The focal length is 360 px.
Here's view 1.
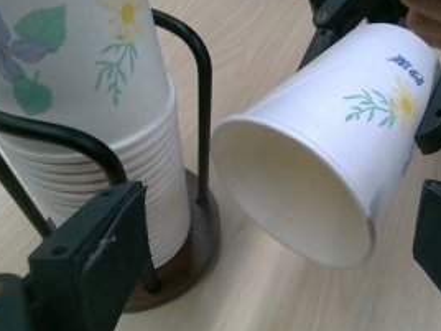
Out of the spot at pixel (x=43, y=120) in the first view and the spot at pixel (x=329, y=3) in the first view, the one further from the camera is the spot at pixel (x=329, y=3) in the first view.
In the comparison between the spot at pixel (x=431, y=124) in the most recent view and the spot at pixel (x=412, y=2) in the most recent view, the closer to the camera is the spot at pixel (x=431, y=124) in the most recent view.
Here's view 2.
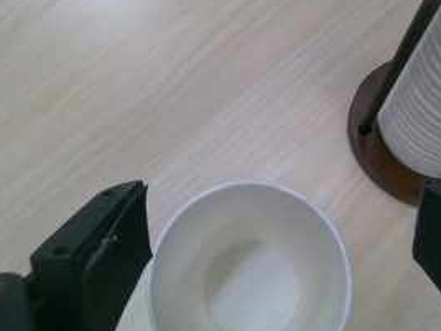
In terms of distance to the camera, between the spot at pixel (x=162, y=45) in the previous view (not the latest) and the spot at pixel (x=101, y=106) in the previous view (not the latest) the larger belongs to the spot at pixel (x=162, y=45) in the previous view (not the latest).
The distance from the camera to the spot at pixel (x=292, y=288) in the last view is 195 mm.
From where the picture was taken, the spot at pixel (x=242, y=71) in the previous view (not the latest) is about 365 mm away.
